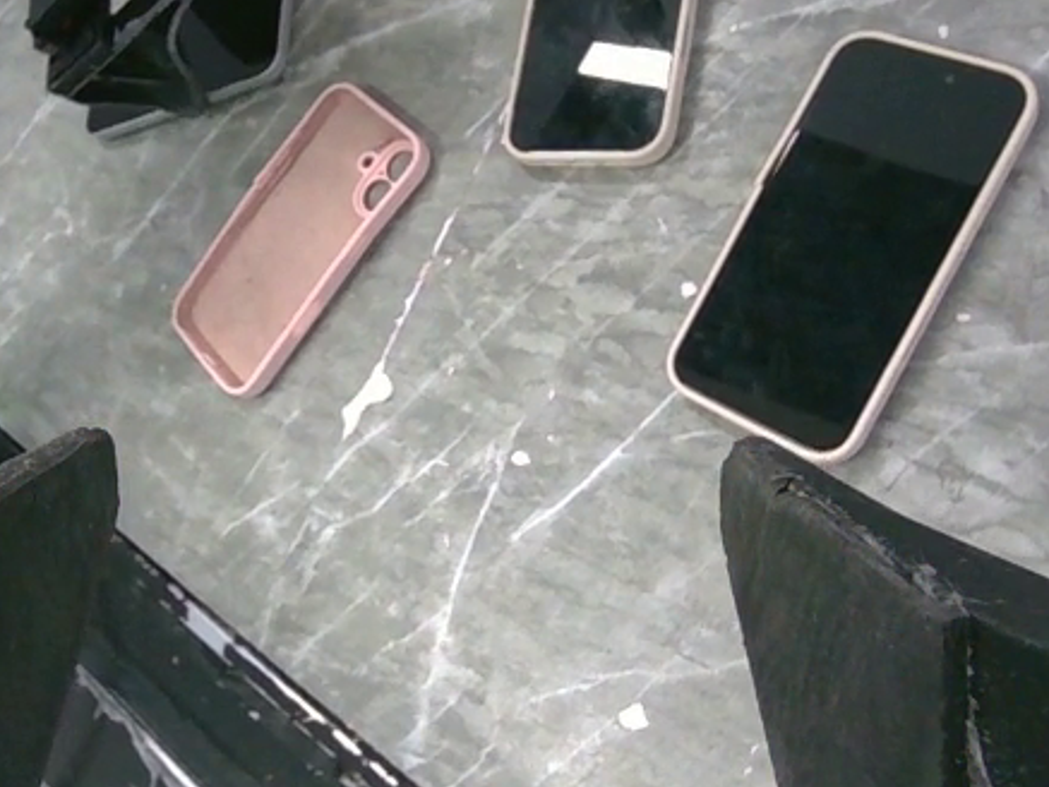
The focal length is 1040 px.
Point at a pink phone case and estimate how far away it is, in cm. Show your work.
Position in the image: (351, 164)
Edge pixels: (202, 361), (390, 112)
Apparent size = sqrt((390 - 202)**2 + (361 - 112)**2) = 312 px
Physical size ~ 15.5 cm
Depth = focal length * physical size / apparent size = 1040 * 15.5 / 312 = 51.7 cm
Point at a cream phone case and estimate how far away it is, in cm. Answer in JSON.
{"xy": [1014, 145], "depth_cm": 34.6}
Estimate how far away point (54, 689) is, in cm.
12.9
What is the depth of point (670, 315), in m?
0.405
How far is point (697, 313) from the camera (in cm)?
38.8
